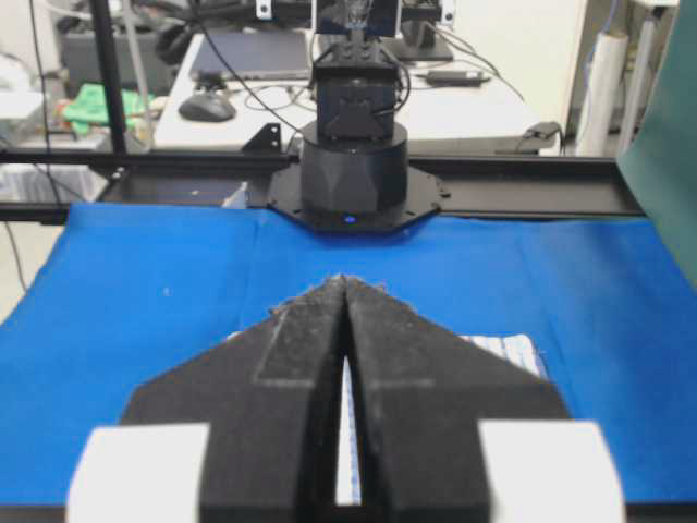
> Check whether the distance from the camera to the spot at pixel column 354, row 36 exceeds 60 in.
No.
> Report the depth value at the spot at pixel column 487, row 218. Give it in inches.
~32.5 in.
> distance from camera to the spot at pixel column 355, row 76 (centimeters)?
~69.0 cm.
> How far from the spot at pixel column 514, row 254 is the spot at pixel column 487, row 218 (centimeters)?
~8.7 cm.
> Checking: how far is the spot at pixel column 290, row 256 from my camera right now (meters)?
~0.729 m.
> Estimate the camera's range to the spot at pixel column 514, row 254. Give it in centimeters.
~75.1 cm.
